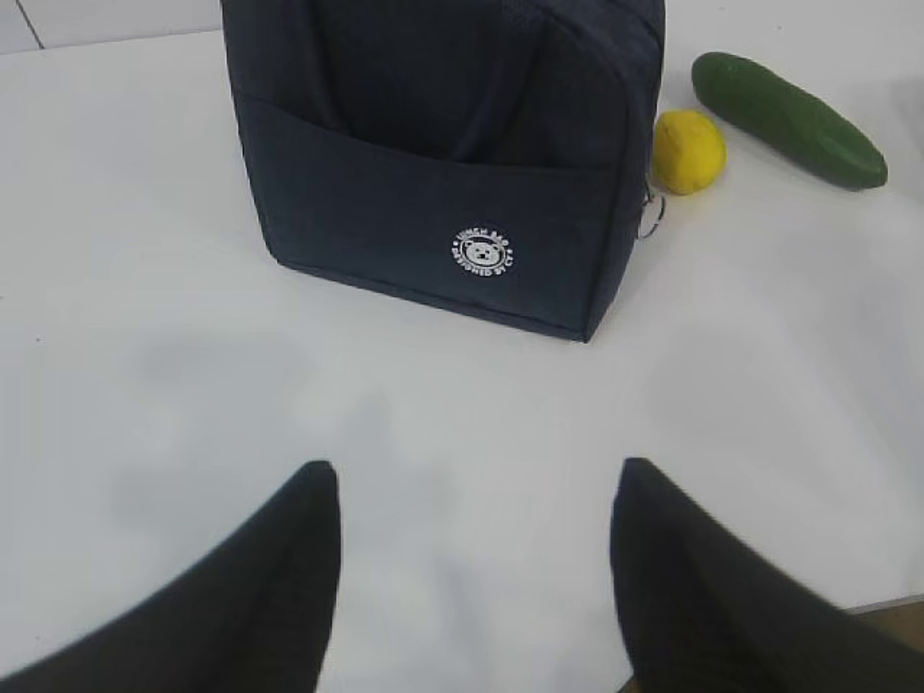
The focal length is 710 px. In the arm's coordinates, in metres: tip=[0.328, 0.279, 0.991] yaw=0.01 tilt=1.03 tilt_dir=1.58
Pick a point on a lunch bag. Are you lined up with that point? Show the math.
Lunch bag: at (435, 160)
Where the gripper would land if lowered straight down: below the picture
Error right in the picture ~ -0.018 m
Error up in the picture ~ 0.231 m
Picture right, in the arm's axes = (cos(yaw), sin(yaw)) = (cos(0.01), sin(0.01)) = (1.000, 0.010)
Picture up, in the arm's axes = (-sin(yaw), cos(yaw)) = (-0.010, 1.000)
Move = error right * picture right + error up * picture up = -0.018 * (1.000, 0.010) + 0.231 * (-0.010, 1.000) = (-0.020, 0.231) m
New position = tip + move = (0.328, 0.279) + (-0.020, 0.231) = (0.308, 0.510) m
Length of the move = sqrt((-0.020)**2 + 0.231**2) = 0.232 m
Lined up (within 0.02 m)? 0.232 >= 0.02, so no
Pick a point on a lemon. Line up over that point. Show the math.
Lemon: at (689, 149)
Where the gripper would land if lowered straight down: below the picture
Error right in the picture ~ 0.150 m
Error up in the picture ~ 0.346 m
Picture right, in the arm's axes = (cos(yaw), sin(yaw)) = (cos(0.01), sin(0.01)) = (1.000, 0.010)
Picture up, in the arm's axes = (-sin(yaw), cos(yaw)) = (-0.010, 1.000)
Move = error right * picture right + error up * picture up = 0.150 * (1.000, 0.010) + 0.346 * (-0.010, 1.000) = (0.147, 0.347) m
New position = tip + move = (0.328, 0.279) + (0.147, 0.347) = (0.475, 0.626) m
Length of the move = sqrt(0.147**2 + 0.347**2) = 0.377 m
Lined up already (within 0.02 m)? 0.377 >= 0.02, so no
